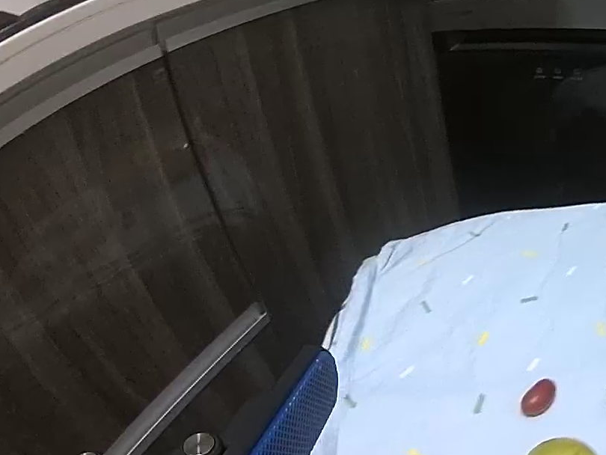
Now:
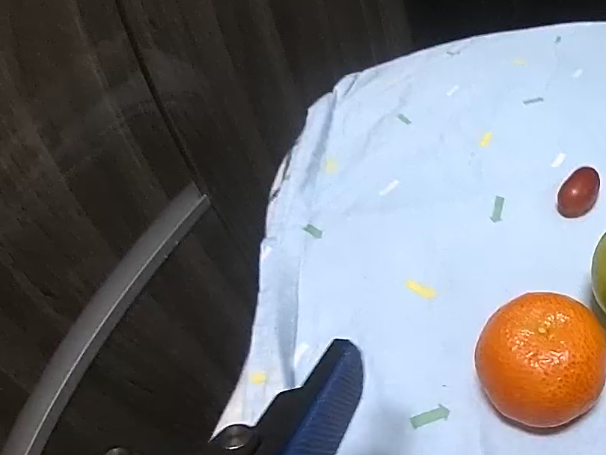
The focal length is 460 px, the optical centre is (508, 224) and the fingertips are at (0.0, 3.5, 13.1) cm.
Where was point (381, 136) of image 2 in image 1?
[406, 321]
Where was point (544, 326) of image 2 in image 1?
out of view
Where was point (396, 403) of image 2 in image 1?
out of view
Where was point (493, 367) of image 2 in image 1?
out of view
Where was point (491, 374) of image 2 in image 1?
out of view
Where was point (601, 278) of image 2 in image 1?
out of view
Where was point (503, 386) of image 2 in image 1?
out of view
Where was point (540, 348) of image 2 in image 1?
out of view
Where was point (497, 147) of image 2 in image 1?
[490, 347]
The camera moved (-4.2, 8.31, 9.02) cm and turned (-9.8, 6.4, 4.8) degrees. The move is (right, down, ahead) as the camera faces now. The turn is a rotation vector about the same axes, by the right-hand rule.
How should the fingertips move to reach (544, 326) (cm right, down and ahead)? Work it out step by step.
In image 1: out of view, so can't triangulate
Depth by eye ≈ 14.1 cm
Right of the camera = (x - centre x) · depth / focal length = (544 - 508) · 14.1 / 460 = 1.1 cm
Down from the camera = (y - centre y) · depth / focal length = (326 - 224) · 14.1 / 460 = 3.1 cm
From the fingertips = (right, down, depth) - fingertips = (1.1, 3.1, 14.1) - (0.0, 3.5, 13.1) = (1.1, -0.4, 1.0) cm
Would closing now pinch that exact spot? maybe
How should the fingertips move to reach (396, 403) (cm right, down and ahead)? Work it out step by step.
In image 1: out of view, so can't triangulate
Depth by eye ≈ 15.9 cm
Right of the camera ≈ -4.2 cm
Down from the camera ≈ 6.7 cm
From the fingertips = (right, down, depth) - fingertips = (-4.2, 6.7, 15.9) - (0.0, 3.5, 13.1) = (-4.2, 3.2, 2.8) cm
Would closing now pinch that exact spot? no
